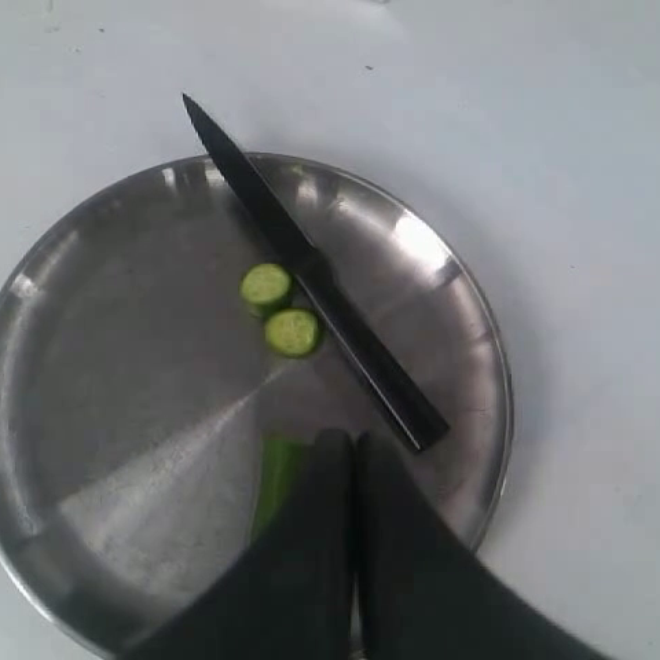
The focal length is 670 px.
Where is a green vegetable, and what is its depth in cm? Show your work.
Location: (267, 285)
Endpoints: (243, 300), (289, 276)
Apparent span = sqrt((289 - 243)^2 + (300 - 276)^2) = 52 px
Physical span ≈ 2.8 cm
Distance = focal length * physical span / apparent span = 670 * 2.8 / 52 = 36.1 cm
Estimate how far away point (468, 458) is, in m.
0.347
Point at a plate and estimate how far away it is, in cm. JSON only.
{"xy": [125, 395], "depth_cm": 33.5}
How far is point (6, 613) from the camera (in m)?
0.296
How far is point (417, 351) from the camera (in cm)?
36.5
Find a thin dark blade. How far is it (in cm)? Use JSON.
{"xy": [279, 227], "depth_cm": 36.9}
